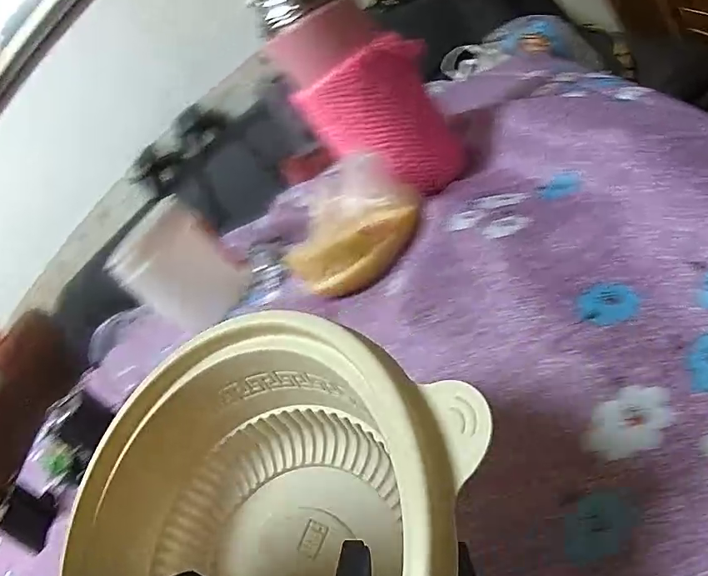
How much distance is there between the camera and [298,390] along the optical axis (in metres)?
0.155

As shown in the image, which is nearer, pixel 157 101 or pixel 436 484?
pixel 436 484

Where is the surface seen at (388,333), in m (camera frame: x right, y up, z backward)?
(0.017, -0.022, -0.247)

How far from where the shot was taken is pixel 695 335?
0.137 meters

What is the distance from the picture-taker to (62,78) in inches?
56.65

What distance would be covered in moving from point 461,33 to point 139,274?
115.1cm

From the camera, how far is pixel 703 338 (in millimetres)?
134

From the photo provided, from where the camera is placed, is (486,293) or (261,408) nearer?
(261,408)

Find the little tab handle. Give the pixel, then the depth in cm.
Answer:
(461, 421), 9.5 cm

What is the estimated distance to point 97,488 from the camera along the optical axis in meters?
0.150

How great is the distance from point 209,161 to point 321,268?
4.059 feet

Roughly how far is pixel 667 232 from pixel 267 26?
0.267m

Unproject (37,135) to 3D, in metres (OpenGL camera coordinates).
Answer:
(-1.107, 0.615, -1.519)

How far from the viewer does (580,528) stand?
0.394 ft

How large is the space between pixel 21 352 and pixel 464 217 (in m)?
1.853

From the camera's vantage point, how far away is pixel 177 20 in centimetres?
139.5

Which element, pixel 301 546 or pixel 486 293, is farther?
pixel 486 293

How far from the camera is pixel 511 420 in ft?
0.537
